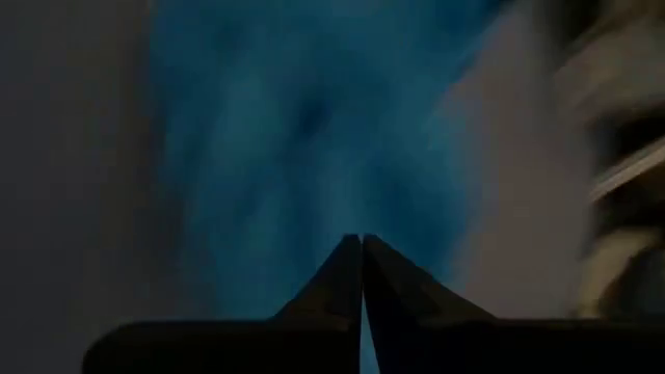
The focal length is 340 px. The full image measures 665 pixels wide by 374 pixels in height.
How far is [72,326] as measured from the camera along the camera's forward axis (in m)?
0.129

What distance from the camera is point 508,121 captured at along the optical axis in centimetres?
32.4

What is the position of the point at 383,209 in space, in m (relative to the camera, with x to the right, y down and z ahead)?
(0.032, 0.012, 0.221)

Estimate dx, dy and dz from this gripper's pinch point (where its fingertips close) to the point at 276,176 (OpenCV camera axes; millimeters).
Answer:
(-41, -27, 69)

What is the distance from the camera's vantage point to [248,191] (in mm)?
169

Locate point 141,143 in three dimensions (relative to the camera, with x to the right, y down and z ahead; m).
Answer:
(-0.084, -0.020, 0.145)

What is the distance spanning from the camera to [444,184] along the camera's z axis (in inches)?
10.22

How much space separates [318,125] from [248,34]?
0.060 metres

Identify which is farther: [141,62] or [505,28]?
[505,28]

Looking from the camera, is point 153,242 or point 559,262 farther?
point 559,262

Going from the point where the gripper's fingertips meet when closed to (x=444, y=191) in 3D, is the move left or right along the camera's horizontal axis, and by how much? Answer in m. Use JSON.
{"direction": "right", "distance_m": 0.074}

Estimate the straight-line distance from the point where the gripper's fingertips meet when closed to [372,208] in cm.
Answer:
10.6

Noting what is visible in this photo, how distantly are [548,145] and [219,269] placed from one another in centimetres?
37.0

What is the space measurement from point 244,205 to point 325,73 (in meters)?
0.093

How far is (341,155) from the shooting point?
0.203 m

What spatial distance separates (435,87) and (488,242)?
5.52 inches

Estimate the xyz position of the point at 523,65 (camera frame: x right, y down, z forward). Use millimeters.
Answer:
(196, -130, 349)

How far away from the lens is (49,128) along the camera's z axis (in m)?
0.128

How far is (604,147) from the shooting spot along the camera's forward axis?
47.5 cm

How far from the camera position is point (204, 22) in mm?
162

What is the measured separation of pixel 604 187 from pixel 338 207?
0.456m

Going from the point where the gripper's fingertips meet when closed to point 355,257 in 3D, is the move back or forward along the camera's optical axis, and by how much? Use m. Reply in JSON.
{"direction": "back", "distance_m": 0.025}

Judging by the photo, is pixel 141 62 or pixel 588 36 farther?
pixel 588 36

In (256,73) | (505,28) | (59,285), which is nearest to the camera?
(59,285)

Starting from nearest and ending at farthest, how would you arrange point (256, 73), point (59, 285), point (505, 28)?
point (59, 285) < point (256, 73) < point (505, 28)

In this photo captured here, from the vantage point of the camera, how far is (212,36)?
0.538 ft
